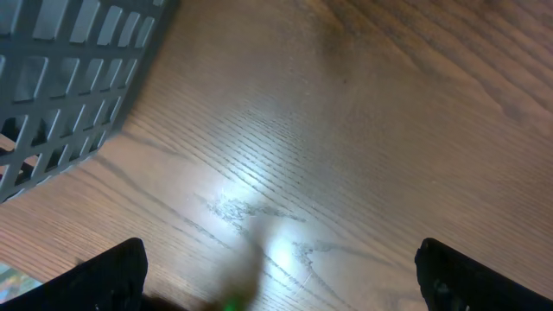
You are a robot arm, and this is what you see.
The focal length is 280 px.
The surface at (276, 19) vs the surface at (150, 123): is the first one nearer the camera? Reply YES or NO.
YES
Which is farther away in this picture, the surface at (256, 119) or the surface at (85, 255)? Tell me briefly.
Looks like the surface at (85, 255).
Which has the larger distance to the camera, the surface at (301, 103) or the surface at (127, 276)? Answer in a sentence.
The surface at (301, 103), it's more distant.
